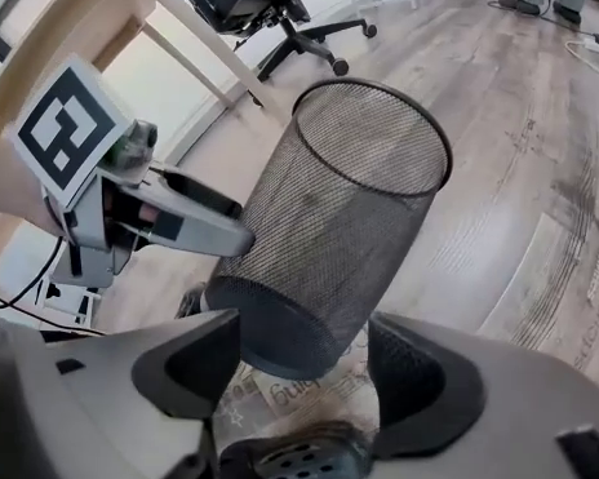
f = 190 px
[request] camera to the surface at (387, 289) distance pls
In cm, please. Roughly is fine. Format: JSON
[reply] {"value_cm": 28}
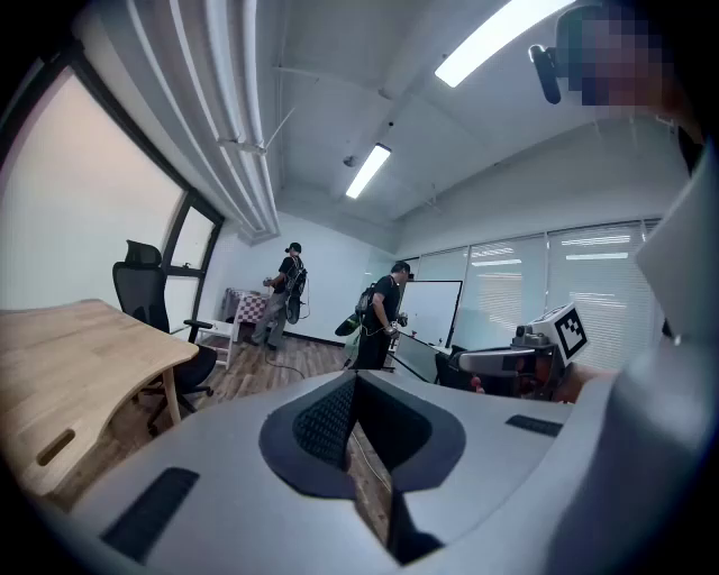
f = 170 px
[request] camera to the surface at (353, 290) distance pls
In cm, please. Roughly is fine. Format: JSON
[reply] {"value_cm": 373}
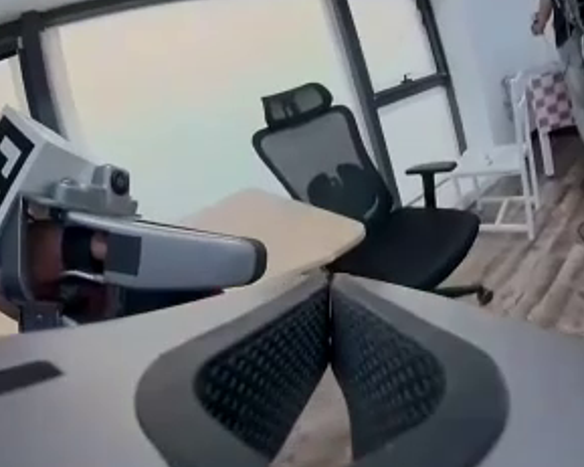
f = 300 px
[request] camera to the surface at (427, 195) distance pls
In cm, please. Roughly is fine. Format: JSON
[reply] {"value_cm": 119}
